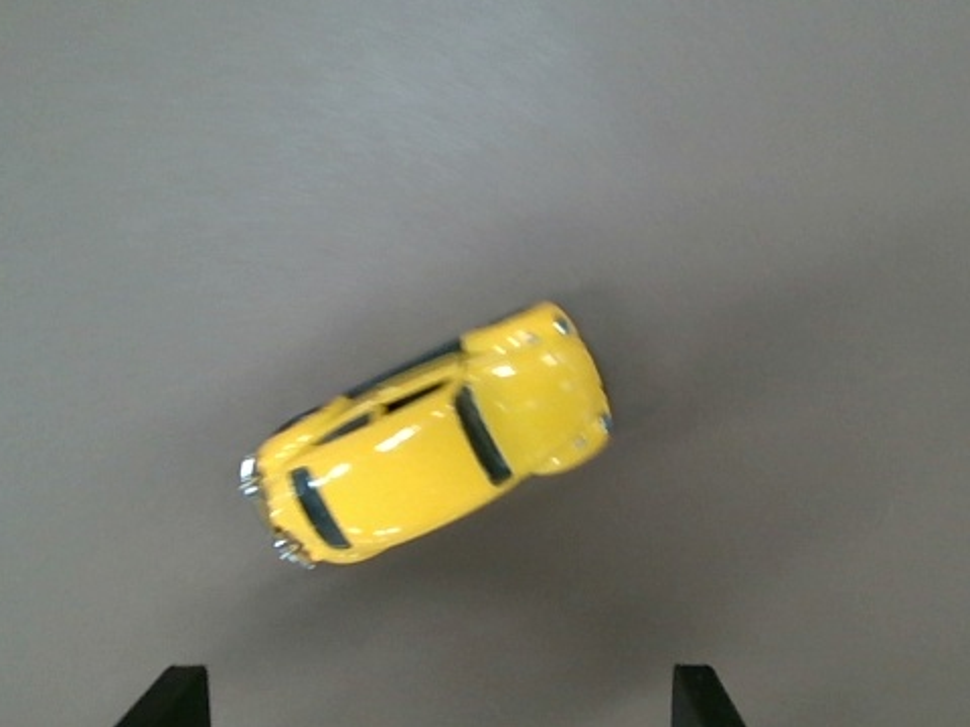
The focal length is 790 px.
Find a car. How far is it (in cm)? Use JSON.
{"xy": [430, 460], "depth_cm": 21.4}
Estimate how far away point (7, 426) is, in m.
0.235
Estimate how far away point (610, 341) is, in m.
0.239
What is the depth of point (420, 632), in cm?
25.5
